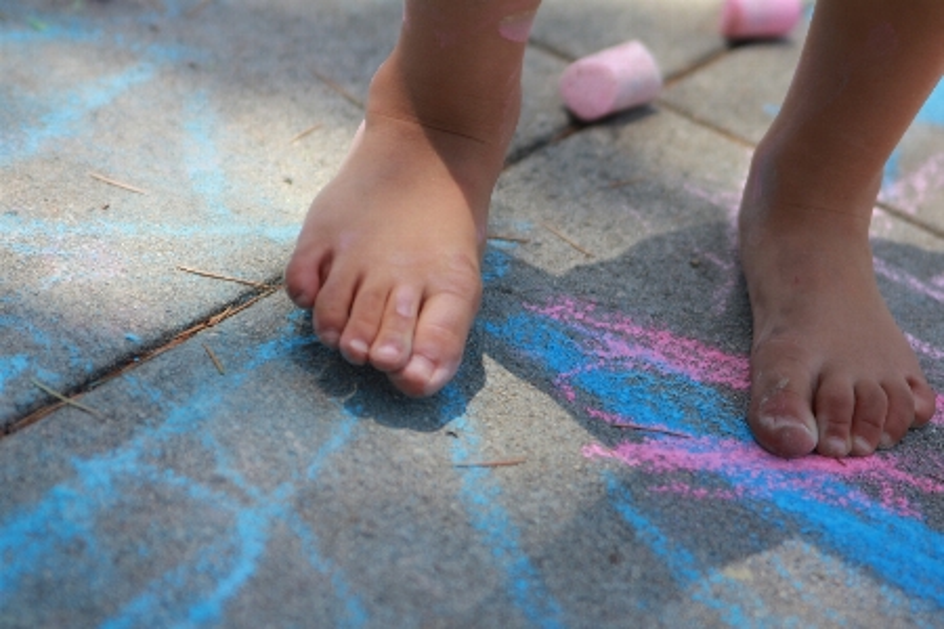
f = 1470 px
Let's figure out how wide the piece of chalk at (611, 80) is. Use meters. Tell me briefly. The breadth of the piece of chalk at (611, 80) is about 0.027 m.
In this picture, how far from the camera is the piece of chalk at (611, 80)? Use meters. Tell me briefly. The piece of chalk at (611, 80) appears at a camera distance of 0.628 m.
